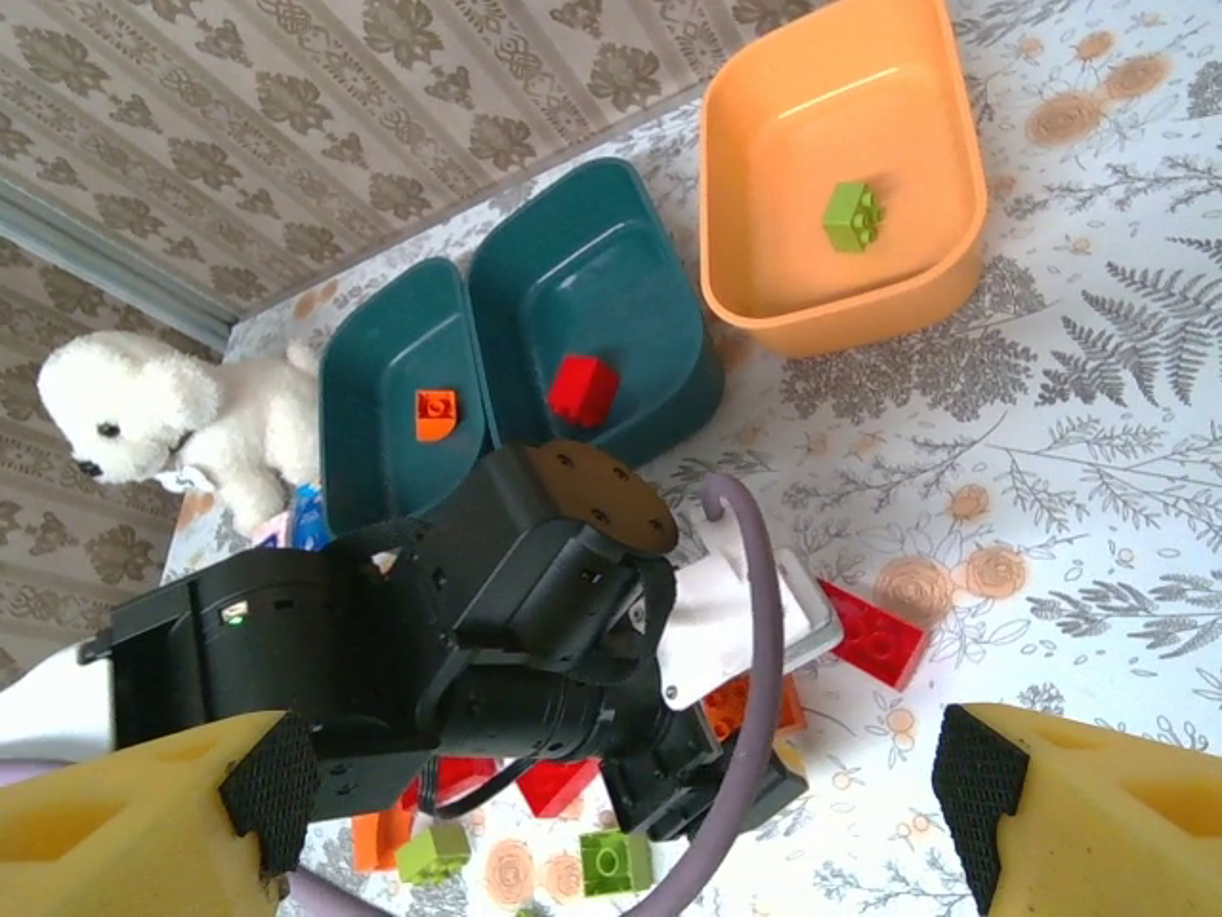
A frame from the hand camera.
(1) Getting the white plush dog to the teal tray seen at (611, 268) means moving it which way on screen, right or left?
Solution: Right.
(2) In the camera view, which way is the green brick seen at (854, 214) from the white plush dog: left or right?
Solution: Right.
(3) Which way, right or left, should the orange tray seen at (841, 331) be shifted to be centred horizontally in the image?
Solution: Left.
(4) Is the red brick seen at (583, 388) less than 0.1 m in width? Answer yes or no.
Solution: Yes.
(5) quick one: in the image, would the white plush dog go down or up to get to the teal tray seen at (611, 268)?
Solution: Up.
